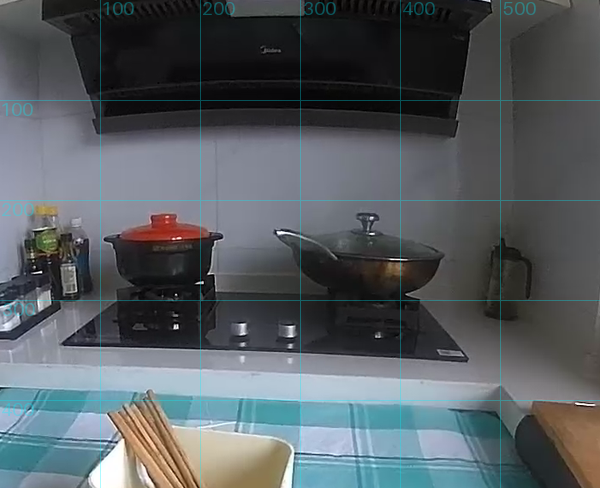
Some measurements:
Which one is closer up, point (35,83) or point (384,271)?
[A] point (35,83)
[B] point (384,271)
[B]

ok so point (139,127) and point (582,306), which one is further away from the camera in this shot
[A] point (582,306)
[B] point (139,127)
[B]

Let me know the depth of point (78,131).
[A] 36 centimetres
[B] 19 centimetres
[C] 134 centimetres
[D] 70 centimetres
[C]

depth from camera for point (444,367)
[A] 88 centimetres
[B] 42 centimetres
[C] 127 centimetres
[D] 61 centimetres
[A]

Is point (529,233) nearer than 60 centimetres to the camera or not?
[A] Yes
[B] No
[B]

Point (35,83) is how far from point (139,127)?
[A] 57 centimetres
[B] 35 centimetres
[B]

